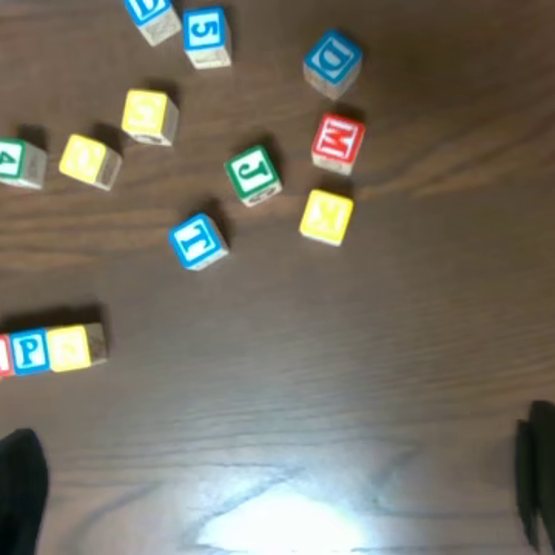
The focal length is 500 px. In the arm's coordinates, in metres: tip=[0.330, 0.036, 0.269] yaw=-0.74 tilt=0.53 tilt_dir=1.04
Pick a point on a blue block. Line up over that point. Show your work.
Blue block: pixel (28, 341)
Spot straight below the gripper: (315, 356)
Error right in the picture ≈ -0.209 m
Error up in the picture ≈ 0.009 m
Picture right, in the arm's axes = (cos(yaw), sin(yaw)) = (cos(-0.74), sin(-0.74)) = (0.738, -0.674)
Picture up, in the arm's axes = (-sin(yaw), cos(yaw)) = (0.674, 0.738)
Move = error right × picture right + error up × picture up = -0.209 × (0.738, -0.674) + 0.009 × (0.674, 0.738) = (-0.148, 0.148) m
Goal = tip + move = (0.330, 0.036) + (-0.148, 0.148) = (0.182, 0.184) m
Distance to move = √((-0.148)² + 0.148²) = 0.209 m
Lined up to begin with (within 0.02 m)? 0.209 ≥ 0.02, so no
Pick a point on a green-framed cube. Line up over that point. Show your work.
Green-framed cube: pixel (253, 176)
Spot straight below the gripper: (315, 356)
Error right in the picture ≈ -0.042 m
Error up in the picture ≈ 0.127 m
Picture right, in the arm's axes = (cos(yaw), sin(yaw)) = (cos(-0.74), sin(-0.74)) = (0.738, -0.674)
Picture up, in the arm's axes = (-sin(yaw), cos(yaw)) = (0.674, 0.738)
Move = error right × picture right + error up × picture up = -0.042 × (0.738, -0.674) + 0.127 × (0.674, 0.738) = (0.055, 0.122) m
Goal = tip + move = (0.330, 0.036) + (0.055, 0.122) = (0.385, 0.158) m
Distance to move = √(0.055² + 0.122²) = 0.134 m
Lined up to begin with (within 0.02 m)? 0.134 ≥ 0.02, so no
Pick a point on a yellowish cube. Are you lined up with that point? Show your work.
Yellowish cube: pixel (329, 207)
Spot straight below the gripper: (315, 356)
Error right in the picture ≈ 0.010 m
Error up in the picture ≈ 0.104 m
Picture right, in the arm's axes = (cos(yaw), sin(yaw)) = (cos(-0.74), sin(-0.74)) = (0.738, -0.674)
Picture up, in the arm's axes = (-sin(yaw), cos(yaw)) = (0.674, 0.738)
Move = error right × picture right + error up × picture up = 0.010 × (0.738, -0.674) + 0.104 × (0.674, 0.738) = (0.077, 0.070) m
Goal = tip + move = (0.330, 0.036) + (0.077, 0.070) = (0.407, 0.106) m
Distance to move = √(0.077² + 0.070²) = 0.104 m
Lined up (within 0.02 m)? 0.104 ≥ 0.02, so no
